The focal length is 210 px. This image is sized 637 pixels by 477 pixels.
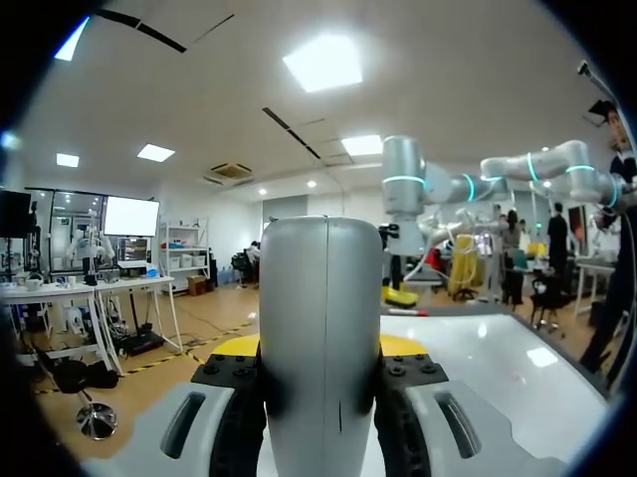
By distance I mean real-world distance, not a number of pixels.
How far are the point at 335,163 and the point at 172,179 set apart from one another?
11.846 feet

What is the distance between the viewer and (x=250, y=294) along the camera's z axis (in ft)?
13.445

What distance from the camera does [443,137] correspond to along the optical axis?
2.514m

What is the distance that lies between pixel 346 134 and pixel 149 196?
178.69 inches

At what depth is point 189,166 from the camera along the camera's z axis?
323.7cm

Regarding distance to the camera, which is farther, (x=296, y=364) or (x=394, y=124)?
(x=394, y=124)

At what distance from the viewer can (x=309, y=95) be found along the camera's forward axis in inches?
73.62

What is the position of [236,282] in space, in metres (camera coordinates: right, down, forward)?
(-2.248, 0.945, 5.057)

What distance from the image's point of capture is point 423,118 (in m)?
2.158

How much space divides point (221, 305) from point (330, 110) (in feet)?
11.118

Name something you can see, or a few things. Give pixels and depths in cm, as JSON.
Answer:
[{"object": "grey inspection probe", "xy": [320, 288], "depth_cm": 7.2}]

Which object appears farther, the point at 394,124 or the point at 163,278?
the point at 394,124

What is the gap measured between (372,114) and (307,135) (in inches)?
40.26

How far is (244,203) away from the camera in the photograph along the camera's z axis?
545.7cm

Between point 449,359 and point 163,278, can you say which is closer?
point 449,359

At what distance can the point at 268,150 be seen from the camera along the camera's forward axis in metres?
3.142

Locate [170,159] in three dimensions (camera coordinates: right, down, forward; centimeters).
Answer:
(-272.8, -155.0, 279.2)

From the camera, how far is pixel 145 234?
151.5 cm
